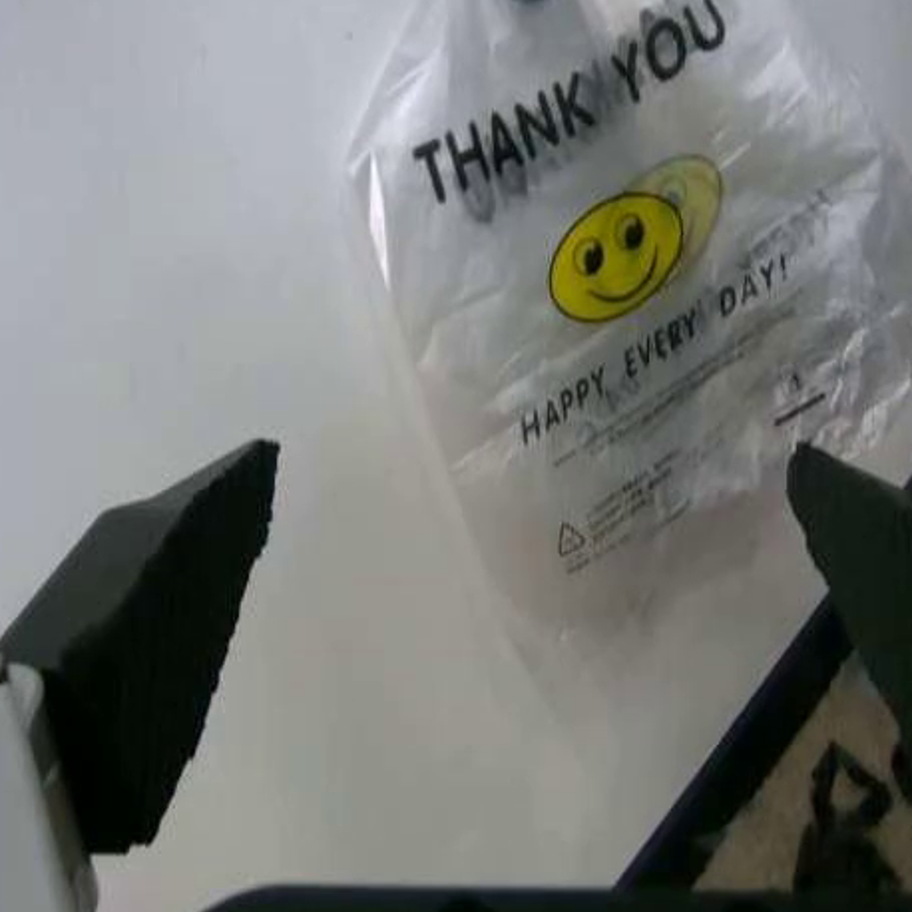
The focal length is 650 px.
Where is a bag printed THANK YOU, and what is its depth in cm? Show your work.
Location: (640, 339)
Edge pixels: (409, 349), (901, 160)
Apparent size = √((901 - 409)² + (349 - 160)²) = 527 px
Actual size ≈ 35.2 cm
Distance from the camera = focal length × actual size / apparent size = 650 × 35.2 / 527 = 43.4 cm
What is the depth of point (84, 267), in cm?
35.9
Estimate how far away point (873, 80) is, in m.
0.61
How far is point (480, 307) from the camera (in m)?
0.42
